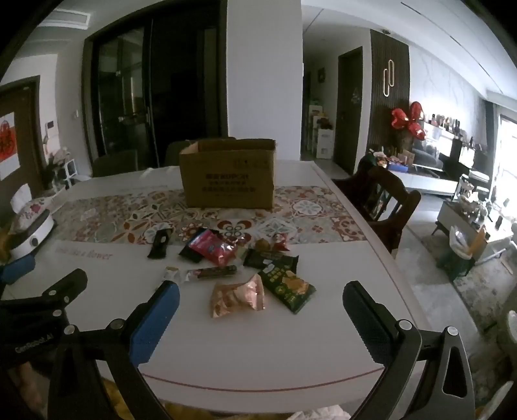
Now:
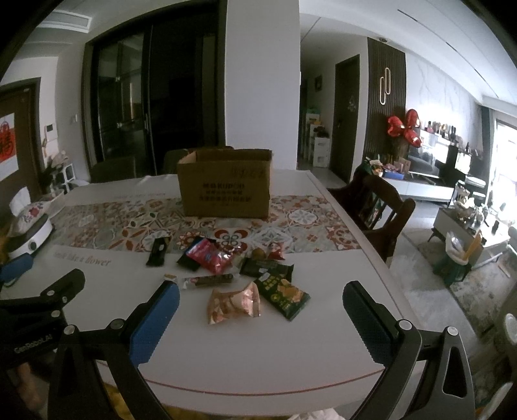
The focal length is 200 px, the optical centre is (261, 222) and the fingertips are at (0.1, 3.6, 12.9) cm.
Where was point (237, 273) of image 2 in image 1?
[240, 265]
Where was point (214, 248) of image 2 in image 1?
[217, 239]
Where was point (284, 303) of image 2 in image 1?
[290, 296]
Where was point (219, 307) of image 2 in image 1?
[223, 300]
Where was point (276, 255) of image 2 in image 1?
[281, 246]
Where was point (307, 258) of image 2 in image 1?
[313, 249]
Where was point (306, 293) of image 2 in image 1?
[311, 285]
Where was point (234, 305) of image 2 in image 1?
[237, 298]
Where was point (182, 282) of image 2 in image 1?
[184, 274]
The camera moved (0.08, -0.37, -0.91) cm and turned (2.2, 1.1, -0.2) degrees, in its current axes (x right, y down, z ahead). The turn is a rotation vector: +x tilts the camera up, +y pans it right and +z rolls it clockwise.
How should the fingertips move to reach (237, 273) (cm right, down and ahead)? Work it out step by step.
Match in image 1: (240, 265)
Lens distortion: small
Corrected for the turn = (240, 265) rotated by (-2.2, -1.1, 0.2) degrees = (236, 273)
Disparity in x = 236 − 237 = -1 px, too small to triangulate
Depth by eye ≈ 33.5 cm
Right of the camera ≈ -4.2 cm
Down from the camera ≈ 8.8 cm
From the fingertips = (right, down, depth) − fingertips = (-4.2, 8.8, 33.5) − (0.1, 3.6, 12.9) = (-4.3, 5.2, 20.6) cm
If I closed now, would that point be between the fingertips? no
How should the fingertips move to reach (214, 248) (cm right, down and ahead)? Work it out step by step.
Match in image 1: (217, 239)
Lens distortion: small
Corrected for the turn = (217, 239) rotated by (-2.2, -1.1, 0.2) degrees = (213, 247)
Disparity in x = 213 − 214 = -1 px, too small to triangulate
Depth by eye ≈ 36.5 cm
Right of the camera ≈ -8.9 cm
Down from the camera ≈ 4.8 cm
From the fingertips = (right, down, depth) − fingertips = (-8.9, 4.8, 36.5) − (0.1, 3.6, 12.9) = (-9.0, 1.2, 23.6) cm
If I closed now, would that point be between the fingertips? no
